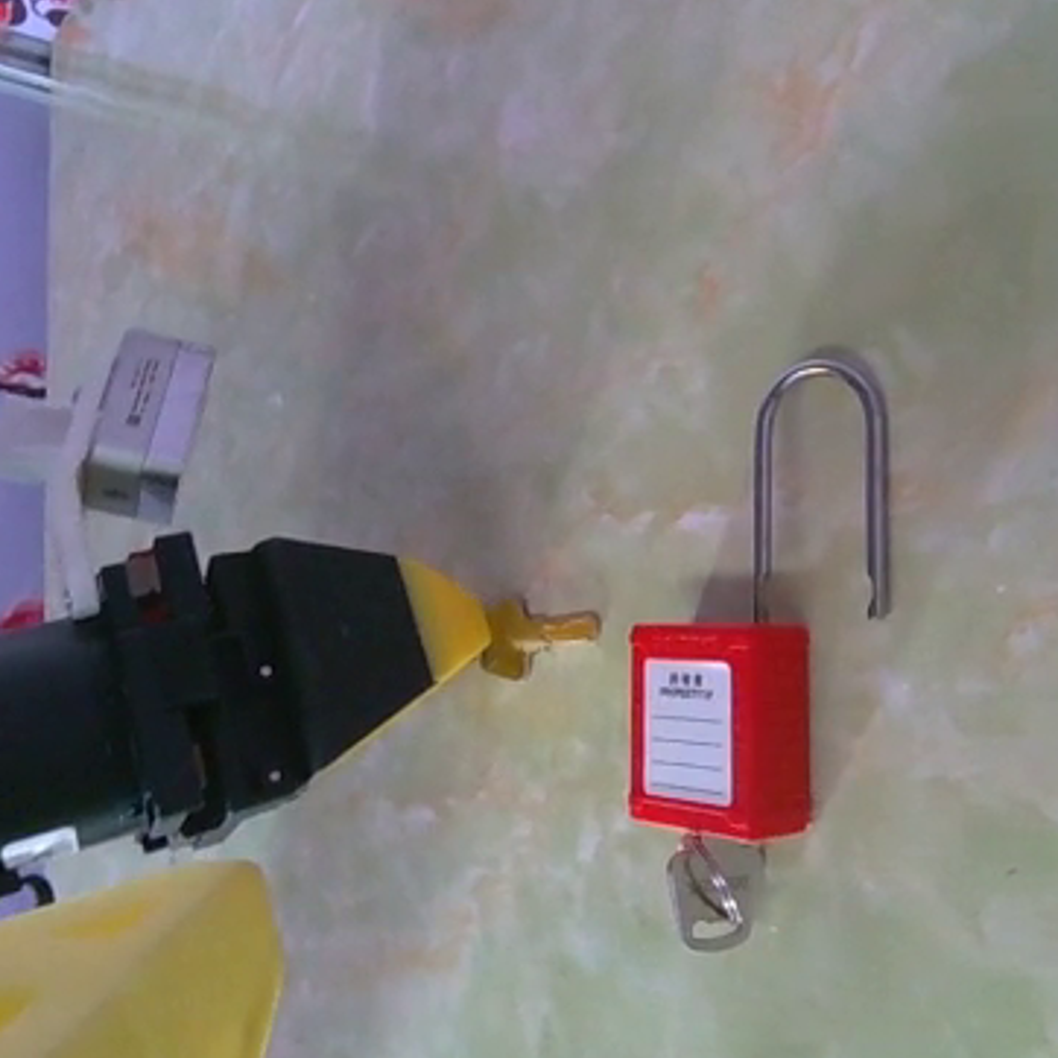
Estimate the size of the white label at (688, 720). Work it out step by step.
True span ≈ 3.0 cm
Edges: (688, 661), (688, 799)
Apparent span = 799 − 661 = 138 px
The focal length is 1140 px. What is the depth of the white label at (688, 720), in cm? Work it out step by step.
Distance = focal length × true span / apparent span = 1140 × 3.0 / 138 = 24.8 cm
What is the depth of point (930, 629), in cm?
23.3
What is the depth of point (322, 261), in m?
0.441
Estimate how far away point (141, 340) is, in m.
0.308
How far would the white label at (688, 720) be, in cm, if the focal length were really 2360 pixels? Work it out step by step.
Distance = focal length × true span / apparent span = 2360 × 3.0 / 138 = 51.3 cm
